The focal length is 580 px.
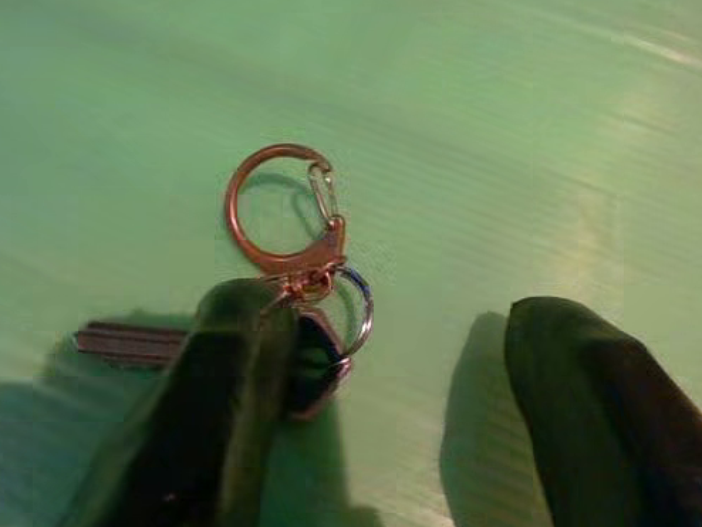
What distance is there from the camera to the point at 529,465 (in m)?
0.100

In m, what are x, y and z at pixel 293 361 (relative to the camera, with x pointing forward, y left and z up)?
(0.107, 0.010, -0.018)

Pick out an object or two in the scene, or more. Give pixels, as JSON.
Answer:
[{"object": "key ring", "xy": [284, 212]}]

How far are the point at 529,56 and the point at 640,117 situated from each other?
33 mm

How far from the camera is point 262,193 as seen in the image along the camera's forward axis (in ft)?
0.410

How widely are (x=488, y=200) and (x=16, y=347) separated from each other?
100mm

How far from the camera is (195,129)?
133mm

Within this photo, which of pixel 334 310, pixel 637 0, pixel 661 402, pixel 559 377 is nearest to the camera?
pixel 661 402

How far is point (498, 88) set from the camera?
14.6 centimetres

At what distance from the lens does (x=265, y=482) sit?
0.095 m

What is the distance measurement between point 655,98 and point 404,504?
0.405 ft

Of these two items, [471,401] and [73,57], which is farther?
[73,57]

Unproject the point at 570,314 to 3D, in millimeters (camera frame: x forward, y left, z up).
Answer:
(99, -39, -9)

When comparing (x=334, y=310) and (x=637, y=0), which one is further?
(x=637, y=0)

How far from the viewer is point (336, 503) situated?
0.095 m

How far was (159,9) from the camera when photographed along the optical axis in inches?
6.06

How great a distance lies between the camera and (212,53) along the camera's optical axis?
14.6 cm
